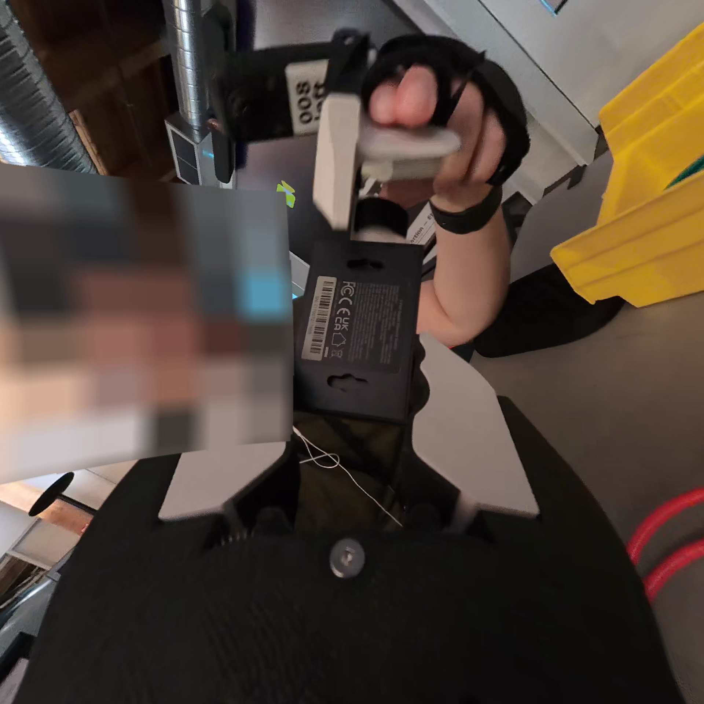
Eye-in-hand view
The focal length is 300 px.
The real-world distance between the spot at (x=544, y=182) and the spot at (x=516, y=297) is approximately 254 cm.
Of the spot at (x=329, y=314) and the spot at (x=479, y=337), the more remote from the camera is the spot at (x=479, y=337).
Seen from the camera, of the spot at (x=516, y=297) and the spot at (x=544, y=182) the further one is the spot at (x=544, y=182).
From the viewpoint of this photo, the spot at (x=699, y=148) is 29 cm away.
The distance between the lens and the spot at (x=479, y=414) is 8 cm.
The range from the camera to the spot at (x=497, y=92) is 16 cm.
